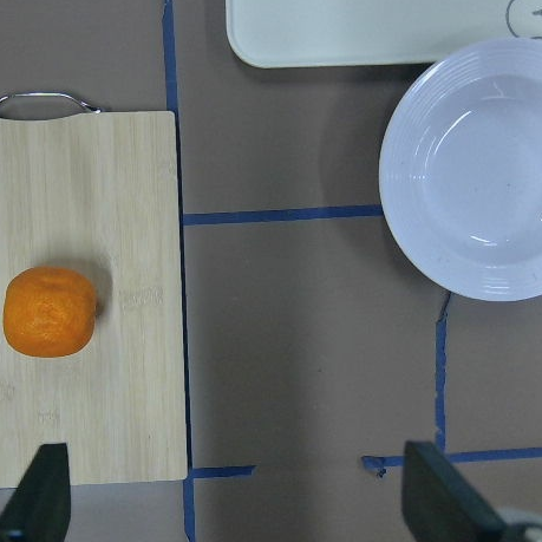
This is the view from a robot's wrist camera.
Query: To get closer to the orange near column 50, row 300, which way should the gripper slide sideways in the camera's view, right or left?
Result: left
Query: Want the white round plate near column 472, row 152 farther from the image centre? Push it from which side, right or left?
Result: left
Query: If the orange near column 50, row 300 is the target, which direction of camera turn would worsen the aim, right or left?
Result: right
